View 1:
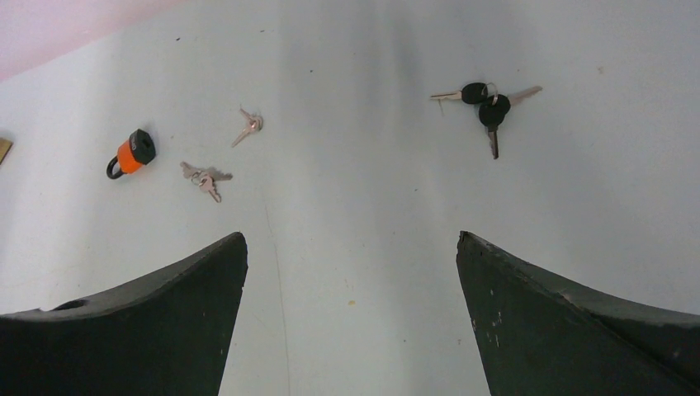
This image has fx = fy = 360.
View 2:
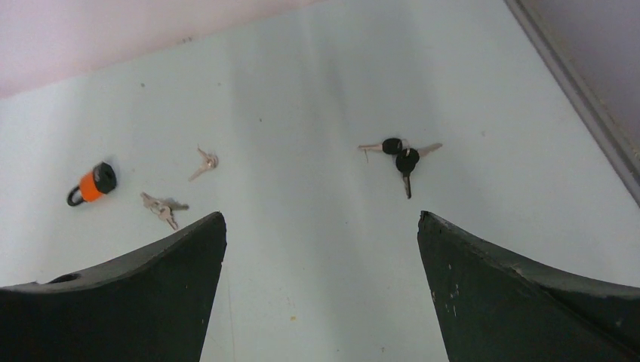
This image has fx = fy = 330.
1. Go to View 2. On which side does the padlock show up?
Left.
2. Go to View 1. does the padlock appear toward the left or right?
Left.
